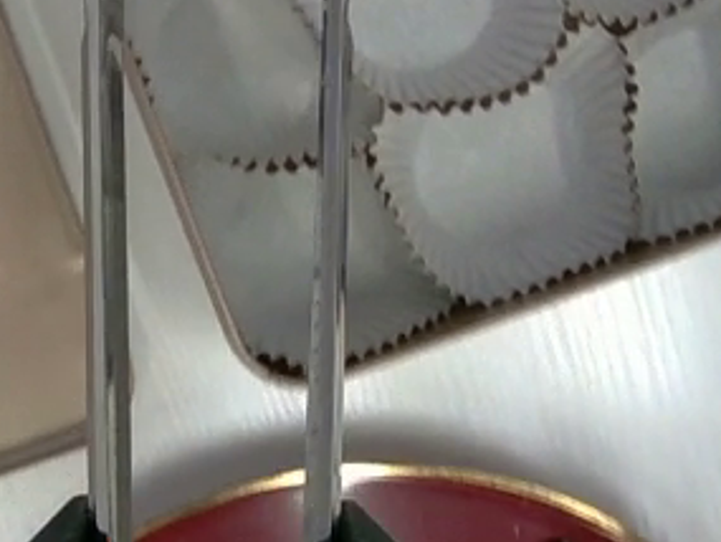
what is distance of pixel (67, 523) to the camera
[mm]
123
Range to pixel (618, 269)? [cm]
28.3
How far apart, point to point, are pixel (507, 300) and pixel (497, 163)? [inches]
1.9
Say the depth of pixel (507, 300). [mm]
293
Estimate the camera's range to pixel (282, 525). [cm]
32.2
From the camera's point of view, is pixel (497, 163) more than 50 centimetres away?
no
